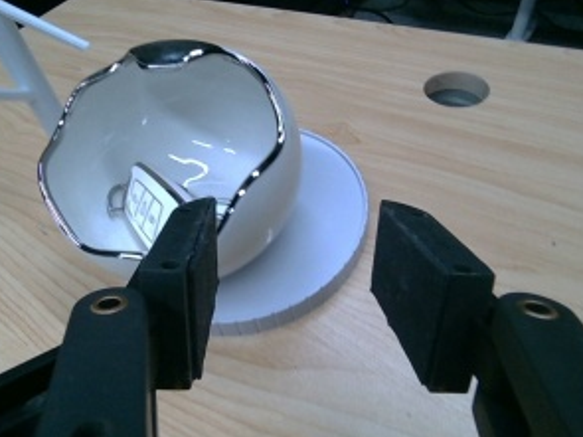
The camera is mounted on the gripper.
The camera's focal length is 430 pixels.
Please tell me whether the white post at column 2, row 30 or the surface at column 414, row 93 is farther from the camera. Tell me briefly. The surface at column 414, row 93 is the farther one.
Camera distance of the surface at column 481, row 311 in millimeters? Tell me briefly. Roughly 78 mm from the viewpoint.
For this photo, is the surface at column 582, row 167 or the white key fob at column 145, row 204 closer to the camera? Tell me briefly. The white key fob at column 145, row 204 is nearer.
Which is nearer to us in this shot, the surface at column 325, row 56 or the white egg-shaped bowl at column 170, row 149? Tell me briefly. The nearer one is the white egg-shaped bowl at column 170, row 149.
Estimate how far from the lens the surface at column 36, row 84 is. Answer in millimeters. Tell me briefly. Looks like 270 mm.
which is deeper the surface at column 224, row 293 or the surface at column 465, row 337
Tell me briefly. the surface at column 224, row 293
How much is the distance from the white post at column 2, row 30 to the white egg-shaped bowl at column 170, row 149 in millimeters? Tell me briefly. Straight line: 119 mm.
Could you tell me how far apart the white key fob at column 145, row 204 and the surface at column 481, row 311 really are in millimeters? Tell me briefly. 208 mm
